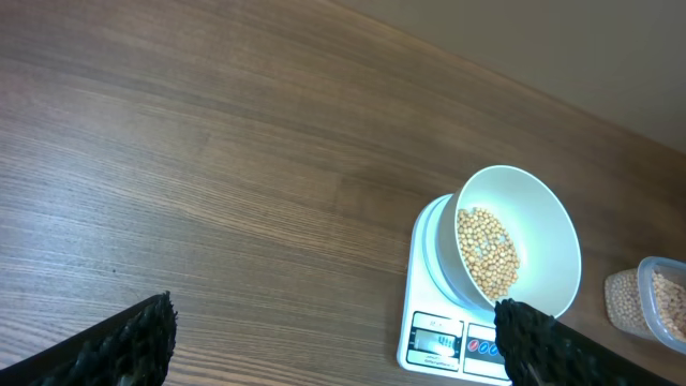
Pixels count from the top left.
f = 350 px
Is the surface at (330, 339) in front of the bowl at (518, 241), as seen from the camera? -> Yes
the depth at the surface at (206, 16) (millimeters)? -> 445 mm
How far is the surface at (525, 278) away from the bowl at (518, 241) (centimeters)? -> 4.5 cm
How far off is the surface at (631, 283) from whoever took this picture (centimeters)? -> 46.6 cm
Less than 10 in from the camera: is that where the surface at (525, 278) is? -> No
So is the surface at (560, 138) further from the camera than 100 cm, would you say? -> No
